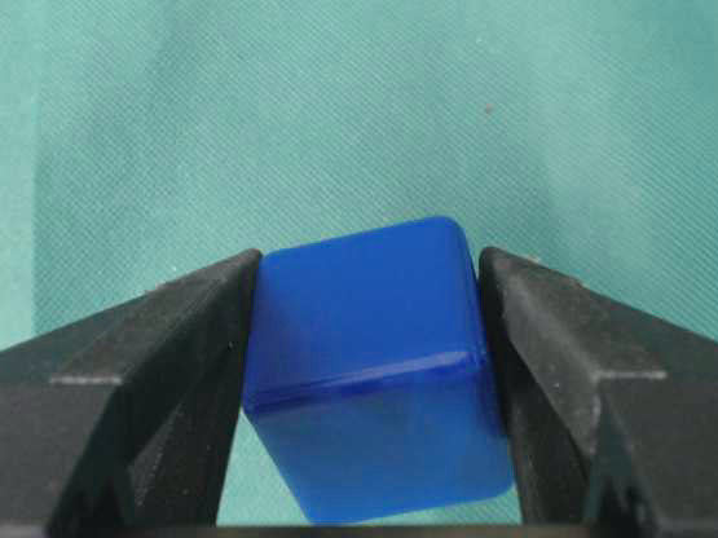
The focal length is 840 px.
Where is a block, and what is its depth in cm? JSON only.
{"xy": [364, 362], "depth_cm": 12.9}
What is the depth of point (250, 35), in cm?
22.8
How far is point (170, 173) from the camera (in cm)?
22.3
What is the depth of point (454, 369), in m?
0.125
